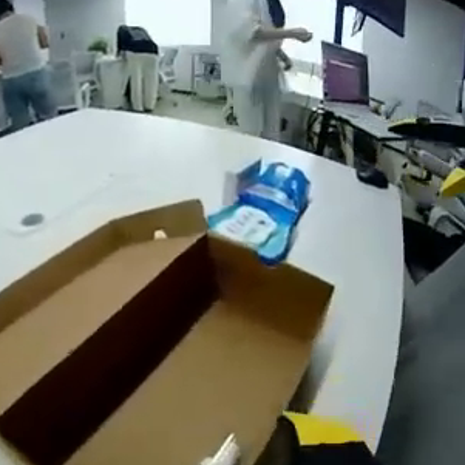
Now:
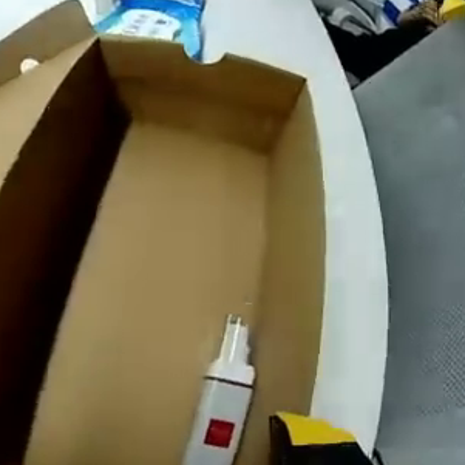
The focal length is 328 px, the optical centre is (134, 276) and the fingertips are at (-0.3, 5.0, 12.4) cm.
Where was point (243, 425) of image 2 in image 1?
out of view
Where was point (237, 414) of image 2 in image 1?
out of view
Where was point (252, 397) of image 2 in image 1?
out of view
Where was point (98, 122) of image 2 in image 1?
[194, 290]
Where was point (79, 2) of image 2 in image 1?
[201, 203]
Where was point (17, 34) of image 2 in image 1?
[158, 210]
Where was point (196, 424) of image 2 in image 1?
out of view
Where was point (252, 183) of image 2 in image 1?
[281, 358]
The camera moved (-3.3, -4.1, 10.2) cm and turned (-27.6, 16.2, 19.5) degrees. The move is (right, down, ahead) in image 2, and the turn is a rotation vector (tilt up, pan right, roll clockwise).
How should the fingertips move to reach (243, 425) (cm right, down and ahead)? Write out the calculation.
Same point in image 1: out of view, so can't triangulate
Depth by eye ≈ 16.3 cm
Right of the camera ≈ 6.1 cm
Down from the camera ≈ 8.3 cm
Offset = (right, down, depth) - fingertips = (6.1, 8.3, 16.3) - (-0.3, 5.0, 12.4) = (6.4, 3.3, 3.9) cm
Between the fingers? no
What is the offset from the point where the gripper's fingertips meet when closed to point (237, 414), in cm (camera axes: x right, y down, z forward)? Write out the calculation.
Same point in image 1: out of view, so can't triangulate
Depth by eye ≈ 16.3 cm
Right of the camera ≈ 5.7 cm
Down from the camera ≈ 7.6 cm
Offset = (right, down, depth) - fingertips = (5.7, 7.6, 16.3) - (-0.3, 5.0, 12.4) = (6.0, 2.6, 3.9) cm
Between the fingers? no
